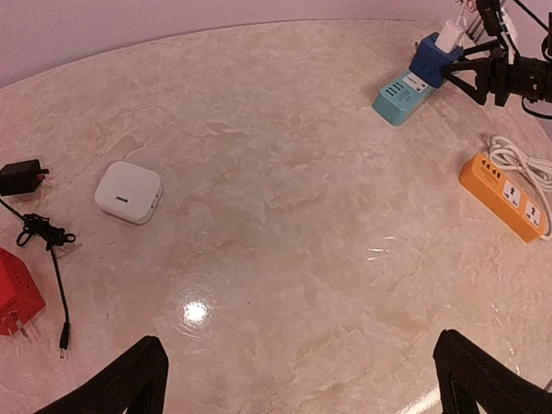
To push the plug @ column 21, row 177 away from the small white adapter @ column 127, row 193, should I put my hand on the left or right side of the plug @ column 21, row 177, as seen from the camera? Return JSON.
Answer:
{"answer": "right"}
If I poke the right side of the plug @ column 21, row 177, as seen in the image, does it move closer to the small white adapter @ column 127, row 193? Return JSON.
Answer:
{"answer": "no"}
